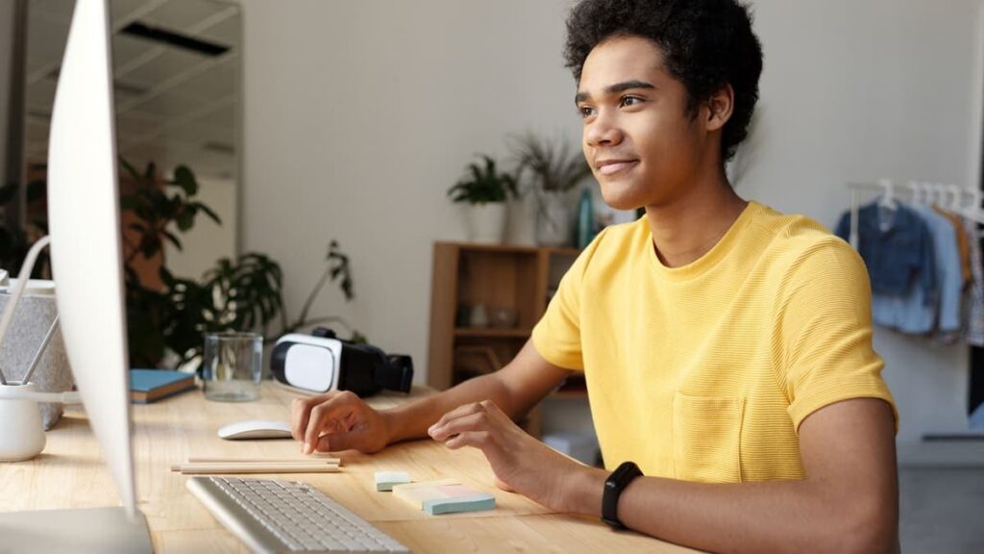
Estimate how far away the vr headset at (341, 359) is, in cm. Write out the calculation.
Opposite edges: (269, 356), (413, 369)
Real size across the line of sight ≈ 28.7 cm
Size in the image = √((413 − 269)² + (369 − 356)²) = 145 px
Focal length ≈ 960 px
Distance = focal length × real size / size in the image = 960 × 28.7 / 145 = 190.0 cm
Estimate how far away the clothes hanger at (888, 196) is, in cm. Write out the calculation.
Opposite edges: (888, 179), (889, 208)
Real size across the line of sight ≈ 14.7 cm
Size in the image = √((889 − 888)² + (208 − 179)²) = 29 px
Distance = focal length × real size / size in the image = 960 × 14.7 / 29 = 486.6 cm
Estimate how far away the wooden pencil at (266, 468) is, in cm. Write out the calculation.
Opposite edges: (170, 469), (341, 468)
Real size across the line of sight ≈ 21.3 cm
Size in the image = √((341 − 170)² + (469 − 468)²) = 171 px
Distance = focal length × real size / size in the image = 960 × 21.3 / 171 = 119.6 cm
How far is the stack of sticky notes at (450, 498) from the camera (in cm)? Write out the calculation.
Opposite edges: (403, 500), (492, 494)
Real size across the line of sight ≈ 9.8 cm
Size in the image = √((492 − 403)² + (500 − 494)²) = 89 px
Distance = focal length × real size / size in the image = 960 × 9.8 / 89 = 105.7 cm
